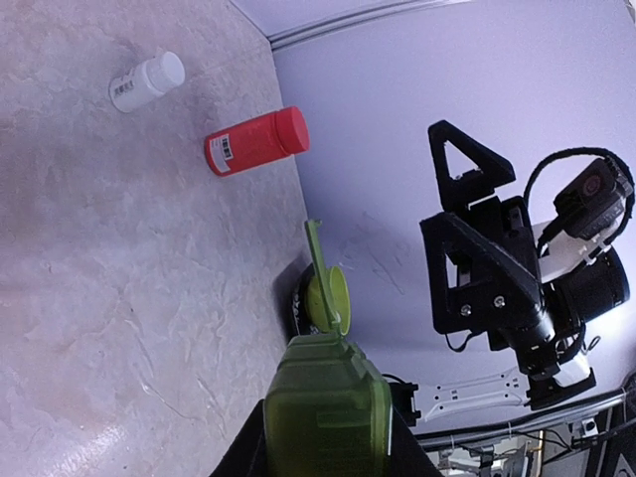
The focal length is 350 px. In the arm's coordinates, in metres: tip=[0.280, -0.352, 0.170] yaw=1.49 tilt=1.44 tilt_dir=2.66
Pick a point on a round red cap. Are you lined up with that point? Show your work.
Round red cap: pixel (292, 131)
Spot straight below the gripper: (42, 399)
Error right in the image ≈ 0.072 m
Error up in the image ≈ 0.277 m
Image right, in the arm's axes = (cos(yaw), sin(yaw)) = (cos(1.49), sin(1.49)) = (0.081, 0.997)
Image up, in the arm's axes = (-sin(yaw), cos(yaw)) = (-0.997, 0.081)
Move = error right × image right + error up × image up = 0.072 × (0.081, 0.997) + 0.277 × (-0.997, 0.081) = (-0.270, 0.094) m
Target = tip + move = (0.280, -0.352) + (-0.270, 0.094) = (0.010, -0.258) m
Distance to move = √((-0.270)² + 0.094²) = 0.286 m
Lined up (within 0.02 m)? 0.286 ≥ 0.02, so no
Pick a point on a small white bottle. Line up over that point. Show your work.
Small white bottle: pixel (160, 74)
Spot straight below the gripper: (42, 399)
Error right in the image ≈ -0.052 m, after correcting for the viewing angle (in raw pixels, the point is right of the landing spot)
Error up in the image ≈ 0.213 m
Image right, in the arm's axes = (cos(yaw), sin(yaw)) = (cos(1.49), sin(1.49)) = (0.081, 0.997)
Image up, in the arm's axes = (-sin(yaw), cos(yaw)) = (-0.997, 0.081)
Move = error right × image right + error up × image up = -0.052 × (0.081, 0.997) + 0.213 × (-0.997, 0.081) = (-0.217, -0.035) m
Target = tip + move = (0.280, -0.352) + (-0.217, -0.035) = (0.063, -0.387) m
Distance to move = √((-0.217)² + (-0.035)²) = 0.220 m
Lined up to begin with (within 0.02 m)? 0.220 ≥ 0.02, so no
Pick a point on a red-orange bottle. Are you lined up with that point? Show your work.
Red-orange bottle: pixel (263, 139)
Spot straight below the gripper: (42, 399)
Error right in the image ≈ 0.071 m
Error up in the image ≈ 0.279 m
Image right, in the arm's axes = (cos(yaw), sin(yaw)) = (cos(1.49), sin(1.49)) = (0.081, 0.997)
Image up, in the arm's axes = (-sin(yaw), cos(yaw)) = (-0.997, 0.081)
Move = error right × image right + error up × image up = 0.071 × (0.081, 0.997) + 0.279 × (-0.997, 0.081) = (-0.272, 0.093) m
Target = tip + move = (0.280, -0.352) + (-0.272, 0.093) = (0.008, -0.259) m
Distance to move = √((-0.272)² + 0.093²) = 0.287 m
Lined up (within 0.02 m)? 0.287 ≥ 0.02, so no
